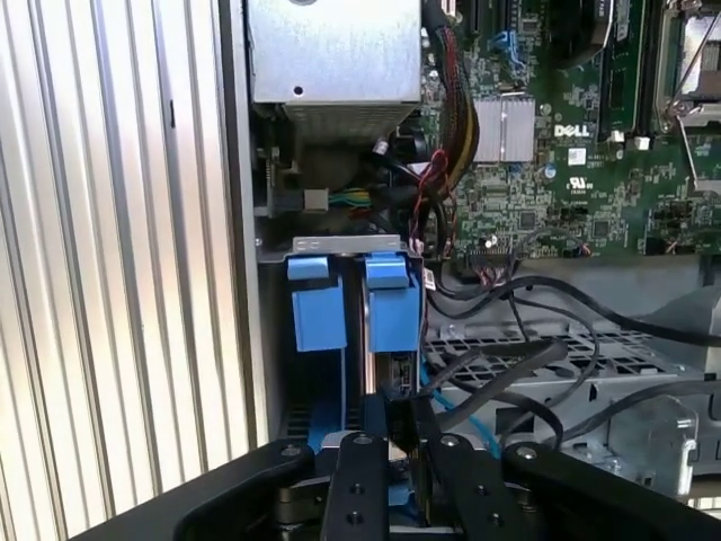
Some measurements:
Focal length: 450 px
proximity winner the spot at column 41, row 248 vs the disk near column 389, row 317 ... the disk near column 389, row 317
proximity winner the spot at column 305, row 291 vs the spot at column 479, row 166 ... the spot at column 305, row 291
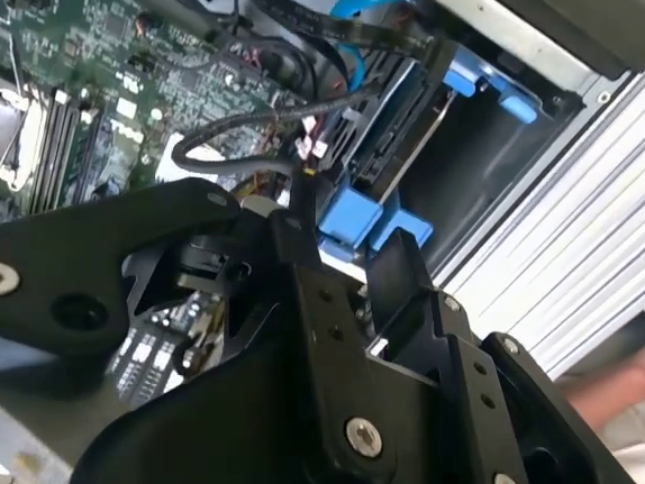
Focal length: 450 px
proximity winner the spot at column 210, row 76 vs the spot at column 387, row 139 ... the spot at column 387, row 139
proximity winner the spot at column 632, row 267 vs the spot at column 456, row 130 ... the spot at column 456, row 130
